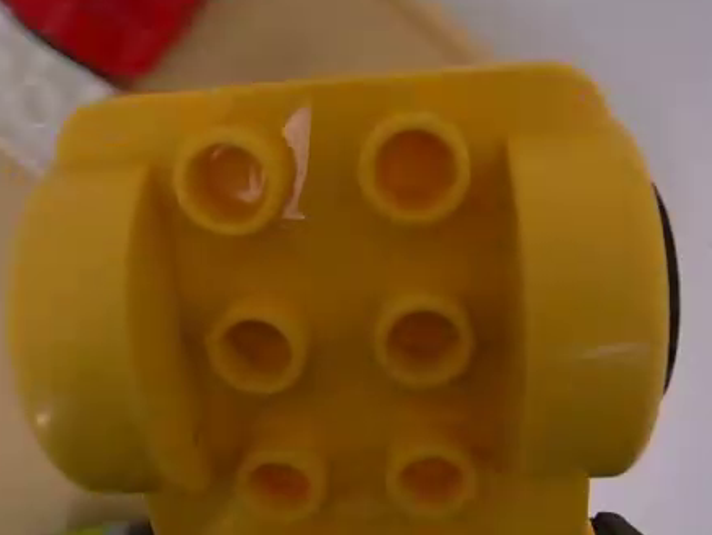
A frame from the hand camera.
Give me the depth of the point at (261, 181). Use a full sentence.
The distance from the camera to the point at (261, 181) is 2.5 inches.
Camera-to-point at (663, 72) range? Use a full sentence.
The z-distance from the camera to the point at (663, 72) is 7.4 inches.
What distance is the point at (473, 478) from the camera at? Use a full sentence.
From the lens, the point at (473, 478) is about 2.5 inches away.
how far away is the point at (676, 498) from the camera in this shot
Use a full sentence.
The scene depth at the point at (676, 498) is 8.0 inches.
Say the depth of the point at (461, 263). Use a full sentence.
The depth of the point at (461, 263) is 2.4 inches.
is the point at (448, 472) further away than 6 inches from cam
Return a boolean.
false
